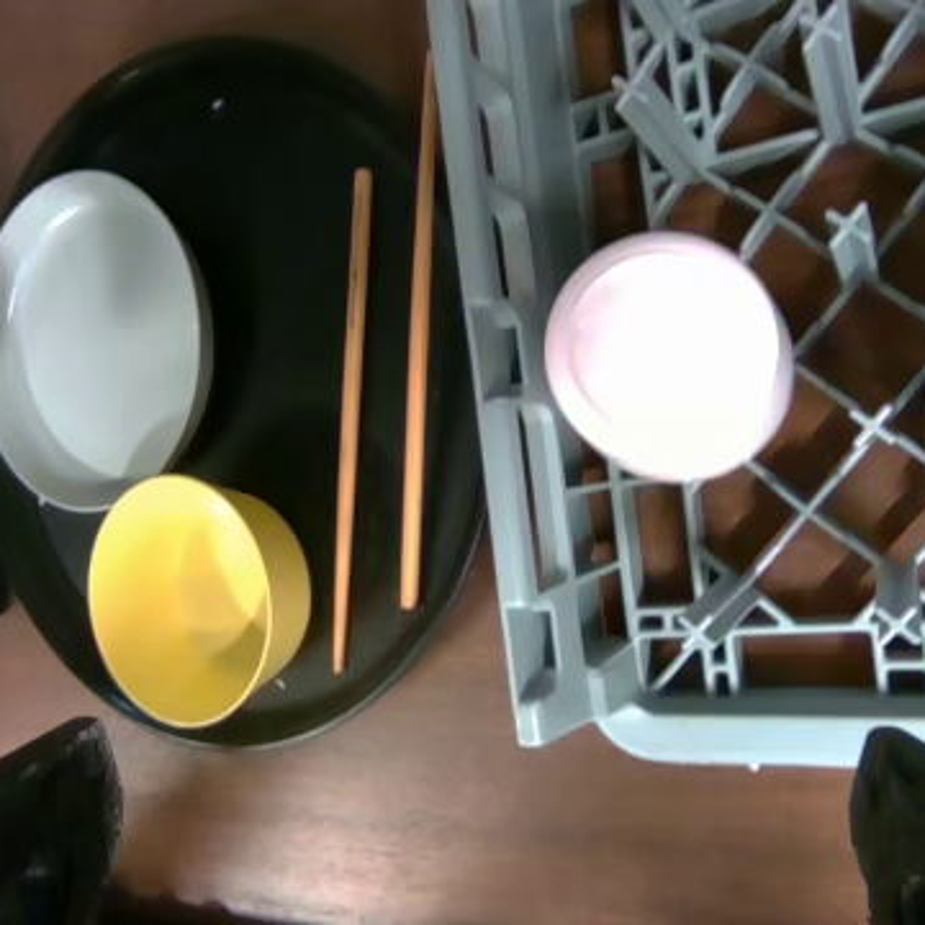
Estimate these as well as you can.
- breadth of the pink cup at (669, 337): 6.5 centimetres
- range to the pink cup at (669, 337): 20.6 centimetres
